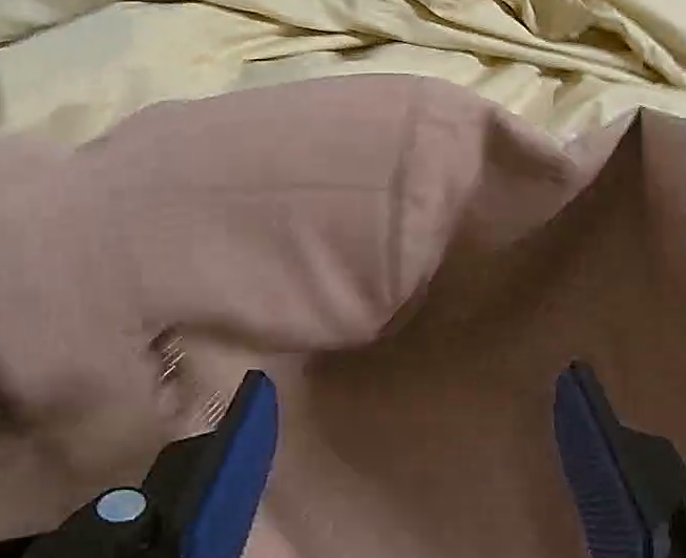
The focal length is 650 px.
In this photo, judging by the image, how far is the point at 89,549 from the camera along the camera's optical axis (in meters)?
0.07

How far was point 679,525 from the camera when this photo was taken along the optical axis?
0.07 m

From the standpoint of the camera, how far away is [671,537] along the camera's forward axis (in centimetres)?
6.8

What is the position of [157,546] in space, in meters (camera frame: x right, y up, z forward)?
(-0.024, -0.034, 0.075)

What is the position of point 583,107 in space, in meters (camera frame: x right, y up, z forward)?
(0.109, 0.076, 0.270)

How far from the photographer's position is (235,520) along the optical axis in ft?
0.30

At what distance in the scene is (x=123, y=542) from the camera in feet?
0.23

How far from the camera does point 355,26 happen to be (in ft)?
0.83

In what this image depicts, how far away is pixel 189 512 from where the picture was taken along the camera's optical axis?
0.260ft

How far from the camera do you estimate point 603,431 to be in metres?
0.09

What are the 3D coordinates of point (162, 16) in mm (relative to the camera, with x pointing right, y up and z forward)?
(-71, 98, 226)

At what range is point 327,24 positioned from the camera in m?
0.25
